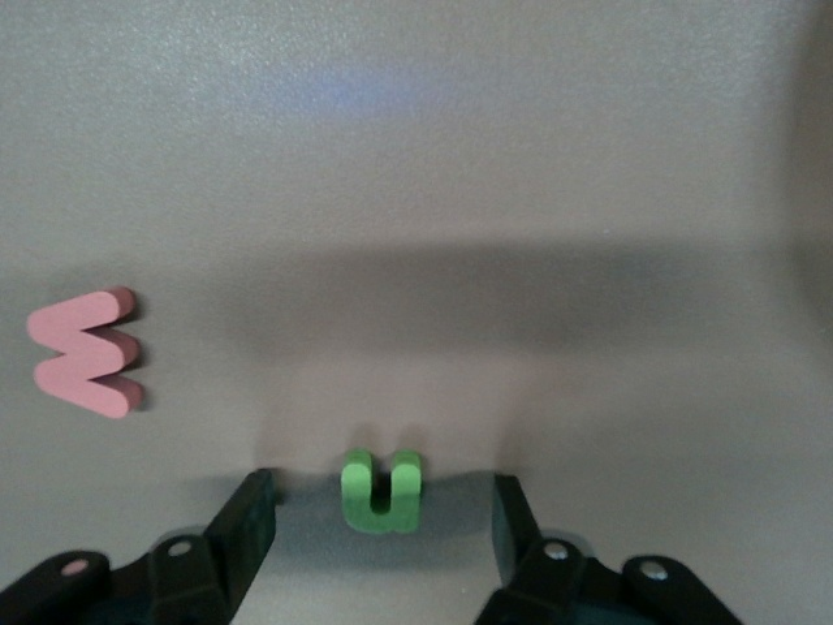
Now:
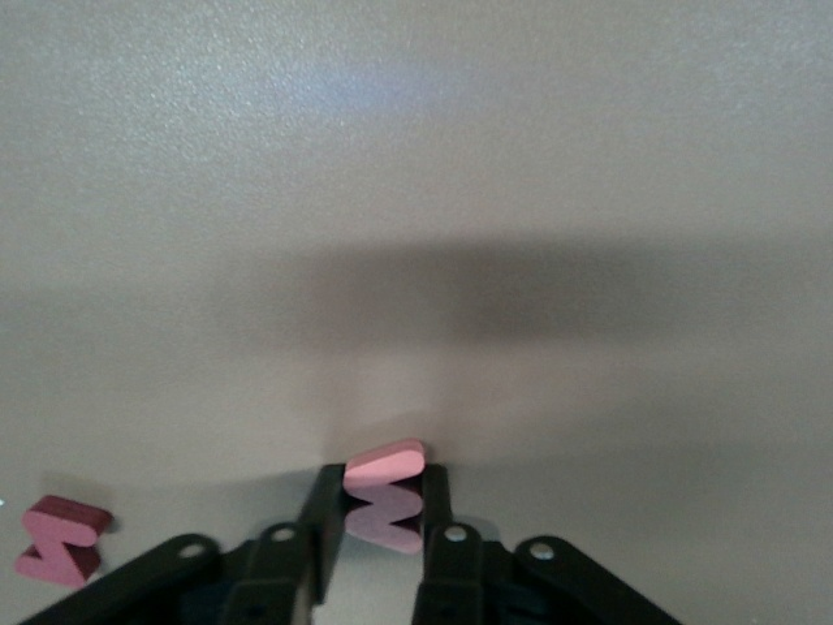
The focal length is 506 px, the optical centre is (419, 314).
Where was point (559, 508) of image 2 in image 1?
[282, 377]
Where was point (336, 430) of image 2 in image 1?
[18, 273]
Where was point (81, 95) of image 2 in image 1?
out of view
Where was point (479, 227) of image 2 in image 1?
[149, 28]
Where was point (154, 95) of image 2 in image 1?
out of view
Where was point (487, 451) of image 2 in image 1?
[193, 304]
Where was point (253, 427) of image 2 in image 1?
out of view
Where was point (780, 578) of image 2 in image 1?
[542, 468]
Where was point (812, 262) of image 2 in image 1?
[544, 85]
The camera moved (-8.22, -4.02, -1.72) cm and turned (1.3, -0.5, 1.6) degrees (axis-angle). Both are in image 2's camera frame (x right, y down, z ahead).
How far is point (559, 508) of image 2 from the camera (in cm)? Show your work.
Same point in image 1: (282, 377)
Lens distortion: small
Without the rotation = (282, 377) rotated by (-1.3, 0.5, -1.6) degrees = (288, 392)
Parallax in x = 288 - 559 = -271 px
Pixels from centre = 288 - 419 = -131 px
Depth = (focal length * move right - pixels from centre * move ahead) / parallax = (506 * (-8.22) - (-131) * (-1.72)) / (-271) = (-4159.32 - 225.32) / (-271) = -4384.64 / (-271) = 16.2 cm
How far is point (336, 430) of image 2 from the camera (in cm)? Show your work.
Same point in image 1: (18, 273)
Lens distortion: small
Without the rotation = (18, 273) rotated by (-1.3, 0.5, -1.6) degrees = (25, 296)
Parallax in x = 25 - 336 = -311 px
Pixels from centre = 25 - 419 = -394 px
Depth = (focal length * move right - pixels from centre * move ahead) / parallax = (506 * (-8.22) - (-394) * (-1.72)) / (-311) = (-4159.32 - 677.68) / (-311) = -4837 / (-311) = 15.6 cm
